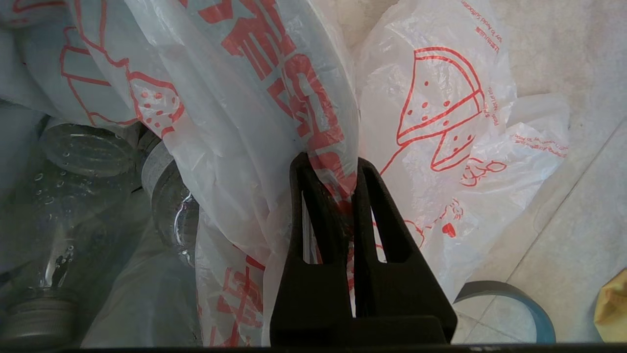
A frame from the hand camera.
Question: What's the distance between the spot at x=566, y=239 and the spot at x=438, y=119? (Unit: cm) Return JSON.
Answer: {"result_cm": 36.5}

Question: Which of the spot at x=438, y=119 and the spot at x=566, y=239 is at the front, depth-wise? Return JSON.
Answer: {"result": "spot at x=438, y=119"}

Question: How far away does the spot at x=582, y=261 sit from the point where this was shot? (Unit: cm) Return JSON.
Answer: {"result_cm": 45.9}

